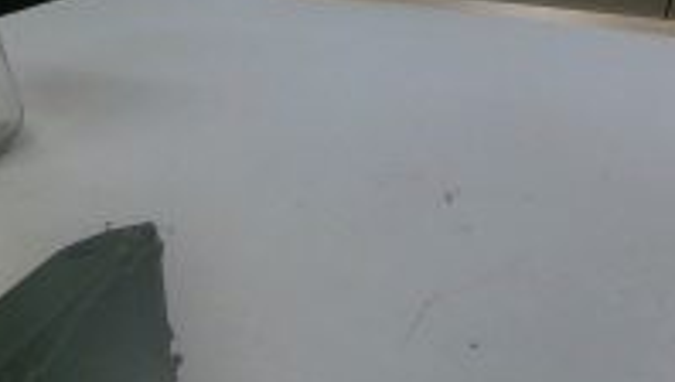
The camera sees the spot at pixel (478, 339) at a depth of 21.4 centimeters.
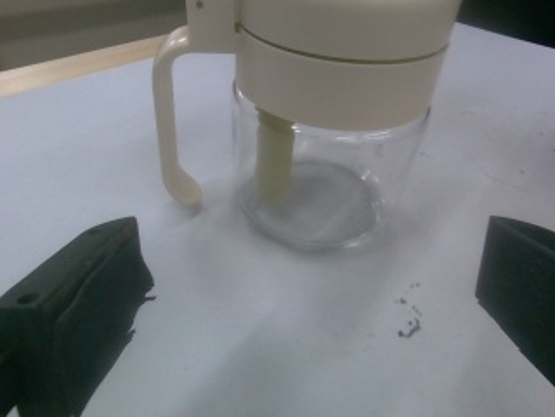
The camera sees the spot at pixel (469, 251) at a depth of 19.2 centimeters.
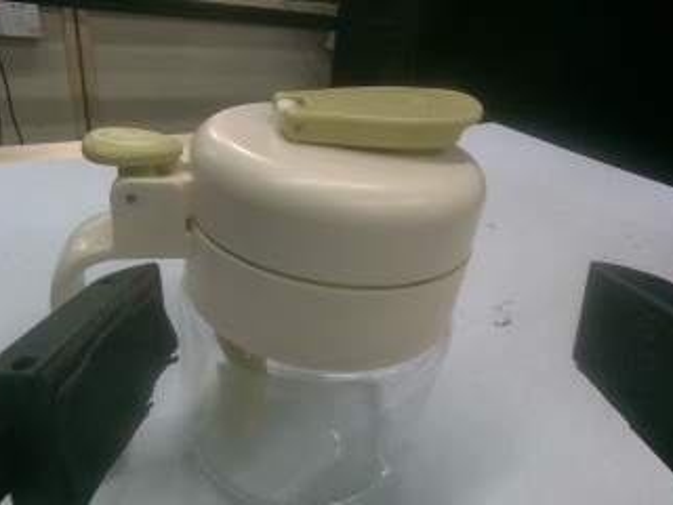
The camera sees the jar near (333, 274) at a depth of 9.9 centimeters.
